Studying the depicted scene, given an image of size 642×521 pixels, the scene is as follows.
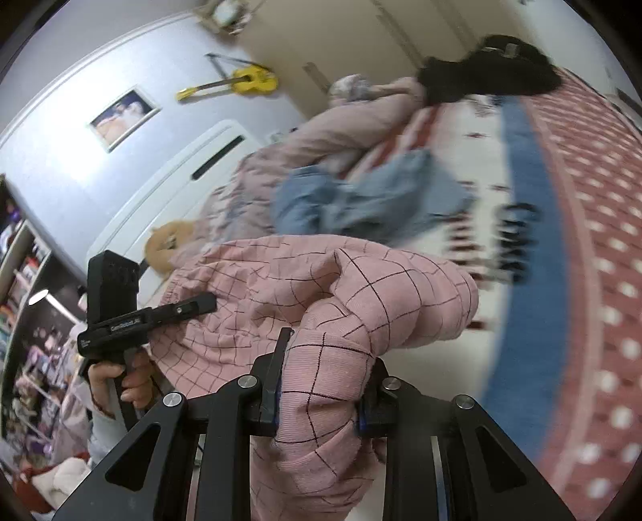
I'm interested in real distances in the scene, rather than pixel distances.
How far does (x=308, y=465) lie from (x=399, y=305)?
6.7cm

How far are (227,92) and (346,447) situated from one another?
233.4 cm

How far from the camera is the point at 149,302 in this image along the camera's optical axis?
1.118 meters

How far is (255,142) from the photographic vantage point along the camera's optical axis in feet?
5.434

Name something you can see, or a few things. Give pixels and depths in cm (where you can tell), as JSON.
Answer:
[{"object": "bed", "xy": [569, 224]}, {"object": "yellow guitar", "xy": [249, 81], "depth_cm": 163.9}, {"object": "pink checked pants", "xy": [304, 289], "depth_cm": 14.9}, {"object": "crumpled light blue garment", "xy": [361, 200], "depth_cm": 39.7}]

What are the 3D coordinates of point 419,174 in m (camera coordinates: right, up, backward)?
(0.188, 0.179, -0.395)

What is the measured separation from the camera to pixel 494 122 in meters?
0.400

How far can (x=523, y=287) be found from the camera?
0.189 metres

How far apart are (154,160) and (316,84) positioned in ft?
4.866

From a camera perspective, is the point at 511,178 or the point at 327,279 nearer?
the point at 327,279

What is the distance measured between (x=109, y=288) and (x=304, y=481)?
275 mm

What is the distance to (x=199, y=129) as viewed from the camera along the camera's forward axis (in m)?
1.492

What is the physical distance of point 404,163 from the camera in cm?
42.5

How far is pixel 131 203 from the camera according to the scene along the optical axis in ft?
3.733

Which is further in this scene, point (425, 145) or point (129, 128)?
point (129, 128)

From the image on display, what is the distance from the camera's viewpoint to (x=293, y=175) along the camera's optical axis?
44.2cm

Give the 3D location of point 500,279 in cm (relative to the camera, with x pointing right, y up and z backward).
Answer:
(20.4, -0.7, -21.6)

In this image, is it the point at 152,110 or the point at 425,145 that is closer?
the point at 425,145
